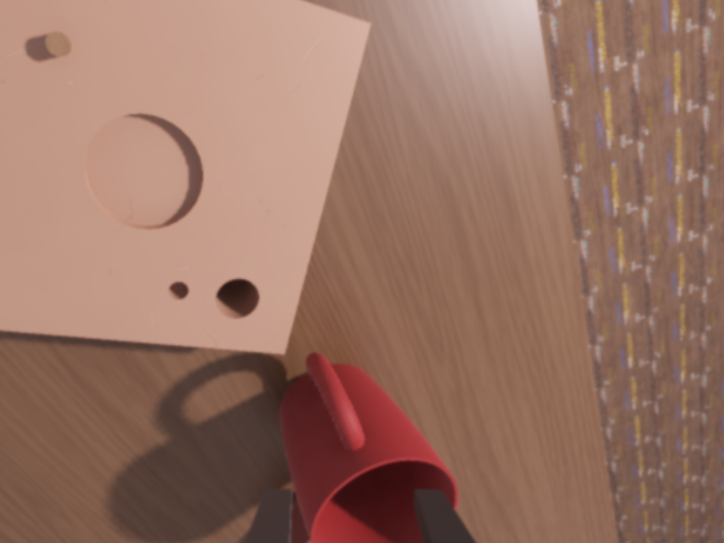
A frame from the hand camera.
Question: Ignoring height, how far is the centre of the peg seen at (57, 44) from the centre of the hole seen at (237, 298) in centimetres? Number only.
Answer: 11

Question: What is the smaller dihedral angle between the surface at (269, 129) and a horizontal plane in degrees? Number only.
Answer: 0

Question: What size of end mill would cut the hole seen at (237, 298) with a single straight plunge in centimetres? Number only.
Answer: 2

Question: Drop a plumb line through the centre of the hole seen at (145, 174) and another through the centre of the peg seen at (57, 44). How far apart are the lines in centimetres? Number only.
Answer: 5

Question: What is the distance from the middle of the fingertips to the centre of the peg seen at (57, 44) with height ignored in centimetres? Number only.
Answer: 10

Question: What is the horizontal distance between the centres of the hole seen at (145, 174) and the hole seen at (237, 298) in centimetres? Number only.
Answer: 6

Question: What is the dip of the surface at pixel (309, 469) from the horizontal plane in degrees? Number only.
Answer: 89

